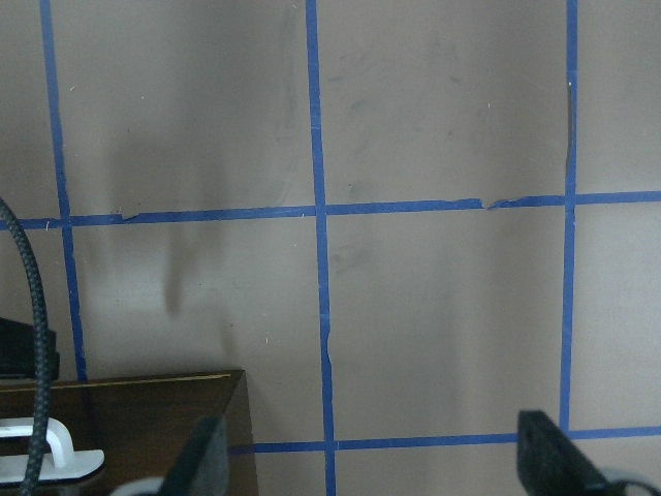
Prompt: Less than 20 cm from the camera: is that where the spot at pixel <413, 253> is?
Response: No.

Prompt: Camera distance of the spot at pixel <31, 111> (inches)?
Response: I'd say 18 in.

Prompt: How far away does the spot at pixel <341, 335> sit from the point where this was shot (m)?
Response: Its depth is about 0.47 m.

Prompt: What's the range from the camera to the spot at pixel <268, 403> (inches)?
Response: Roughly 19 in from the viewpoint.

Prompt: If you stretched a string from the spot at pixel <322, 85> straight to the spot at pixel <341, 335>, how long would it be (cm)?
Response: My estimate is 24 cm.

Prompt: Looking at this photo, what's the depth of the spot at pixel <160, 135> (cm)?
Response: 45 cm from the camera.

